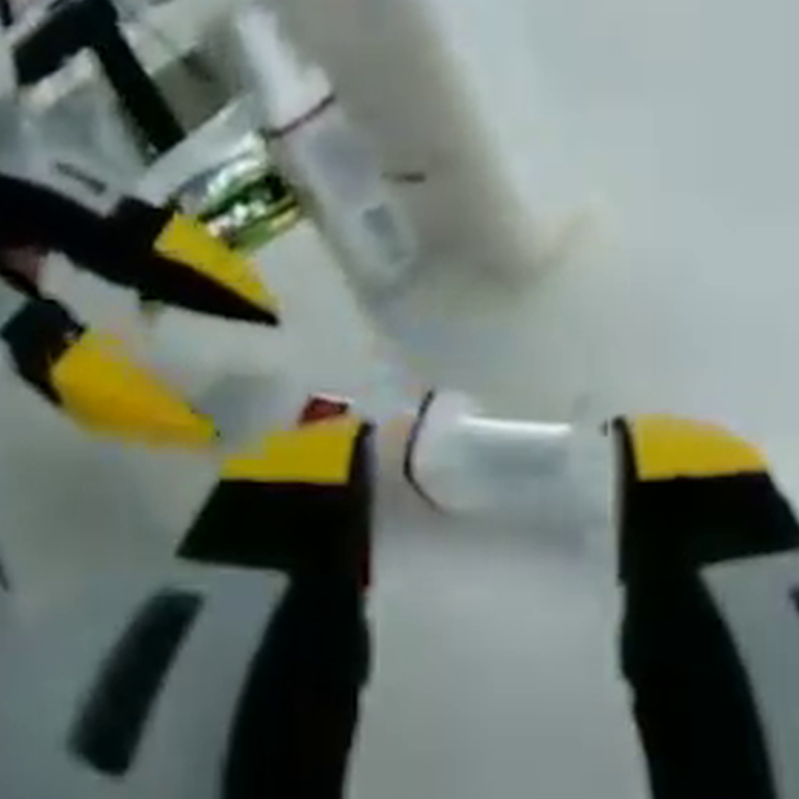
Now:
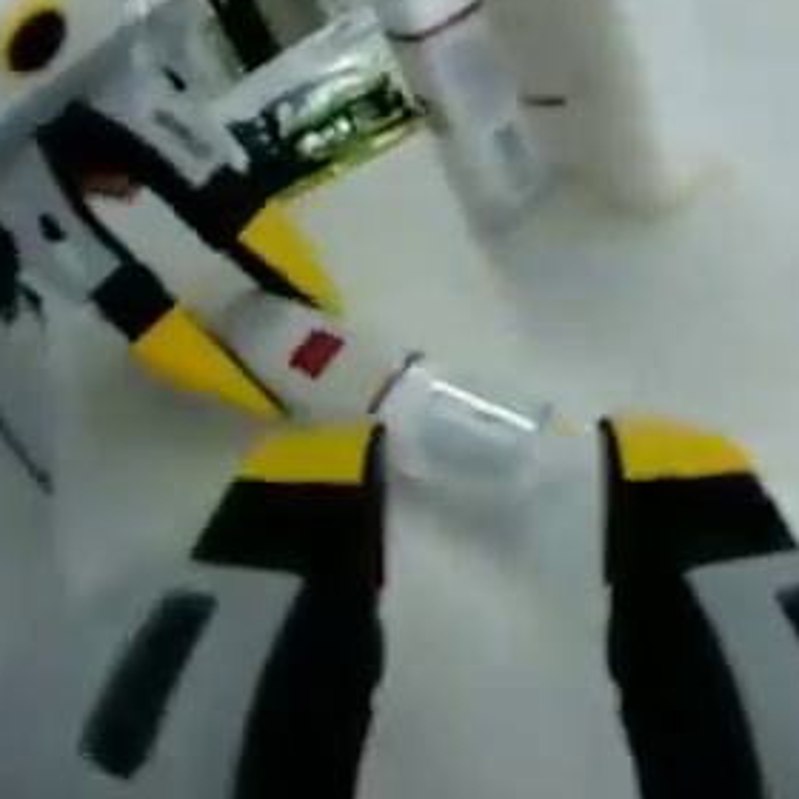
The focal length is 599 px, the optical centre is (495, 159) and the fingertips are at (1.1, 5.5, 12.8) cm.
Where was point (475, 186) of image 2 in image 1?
[353, 264]
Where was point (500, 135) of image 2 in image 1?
[370, 215]
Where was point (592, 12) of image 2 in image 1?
[436, 93]
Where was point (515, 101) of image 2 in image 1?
[380, 181]
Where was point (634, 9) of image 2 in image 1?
[476, 86]
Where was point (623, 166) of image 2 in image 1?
[487, 233]
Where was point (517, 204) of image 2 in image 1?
[395, 277]
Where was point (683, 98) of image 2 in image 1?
[535, 157]
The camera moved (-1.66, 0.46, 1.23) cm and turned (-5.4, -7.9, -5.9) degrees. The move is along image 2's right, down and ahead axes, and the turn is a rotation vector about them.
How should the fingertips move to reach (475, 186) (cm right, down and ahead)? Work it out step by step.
Match in image 1: (353, 264)
Lens distortion: too large to triangulate
Estimated depth ≈ 20.1 cm
Right of the camera = (x - centre x) × depth / focal length = (475 - 495) × 20.1 / 599 = -0.7 cm
Down from the camera = (y - centre y) × depth / focal length = (186 - 159) × 20.1 / 599 = 0.9 cm
Offset = (right, down, depth) - fingertips = (-0.7, 0.9, 20.1) - (1.1, 5.5, 12.8) = (-1.8, -4.6, 7.3) cm
Between the fingers? no
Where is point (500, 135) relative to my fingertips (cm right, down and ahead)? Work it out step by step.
Match in image 1: (370, 215)
Lens distortion: small
Corrected for the turn = (370, 215) rotated by (5.4, 7.9, 5.9) degrees = (452, 149)
Parallax in x = 452 - 500 = -48 px
Pixels from centre = 452 - 495 = -43 px
Depth = (focal length × move right - pixels from centre × move ahead) / parallax = (599 × (-1.66) - (-43) × 1.23) / (-48) = (-994.34 - (-52.89)) / (-48) = -941.45 / (-48) = 19.6 cm
Right of the camera = (x - centre x) × depth / focal length = (500 - 495) × 19.6 / 599 = 0.2 cm
Down from the camera = (y - centre y) × depth / focal length = (135 - 159) × 19.6 / 599 = -0.8 cm
Offset = (right, down, depth) - fingertips = (0.2, -0.8, 19.6) - (1.1, 5.5, 12.8) = (-0.9, -6.3, 6.8) cm
Between the fingers? no
